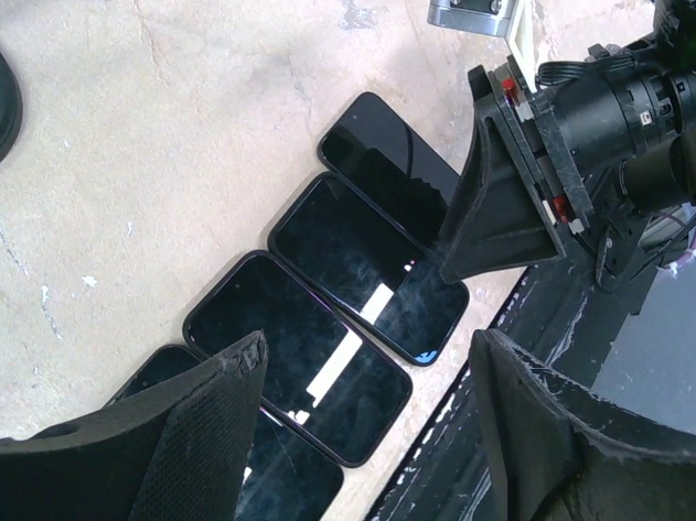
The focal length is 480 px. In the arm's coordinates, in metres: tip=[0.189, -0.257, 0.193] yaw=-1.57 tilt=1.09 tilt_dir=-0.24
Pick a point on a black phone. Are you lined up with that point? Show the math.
Black phone: pixel (293, 479)
Going straight down, the gripper lands at: (271, 351)
Offset right in the picture ≈ 0.018 m
Offset up in the picture ≈ -0.079 m
Picture right, in the arm's axes = (cos(yaw), sin(yaw)) = (cos(-1.57), sin(-1.57)) = (0.001, -1.000)
Picture up, in the arm's axes = (-sin(yaw), cos(yaw)) = (1.000, 0.001)
Move = offset right × picture right + offset up × picture up = 0.018 × (0.001, -1.000) + (-0.079) × (1.000, 0.001) = (-0.079, -0.018) m
New position = tip + move = (0.189, -0.257) + (-0.079, -0.018) = (0.110, -0.275) m
Distance to move = √((-0.079)² + (-0.018)²) = 0.081 m
Lined up (within 0.02 m)? 0.081 ≥ 0.02, so no
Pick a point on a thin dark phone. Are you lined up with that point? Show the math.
Thin dark phone: pixel (371, 147)
Going straight down, the gripper lands at: (271, 351)
Offset right in the picture ≈ 0.062 m
Offset up in the picture ≈ 0.151 m
Picture right, in the arm's axes = (cos(yaw), sin(yaw)) = (cos(-1.57), sin(-1.57)) = (0.001, -1.000)
Picture up, in the arm's axes = (-sin(yaw), cos(yaw)) = (1.000, 0.001)
Move = offset right × picture right + offset up × picture up = 0.062 × (0.001, -1.000) + 0.151 × (1.000, 0.001) = (0.151, -0.062) m
New position = tip + move = (0.189, -0.257) + (0.151, -0.062) = (0.340, -0.319) m
Distance to move = √(0.151² + (-0.062)²) = 0.163 m
Lined up (within 0.02 m)? 0.163 ≥ 0.02, so no
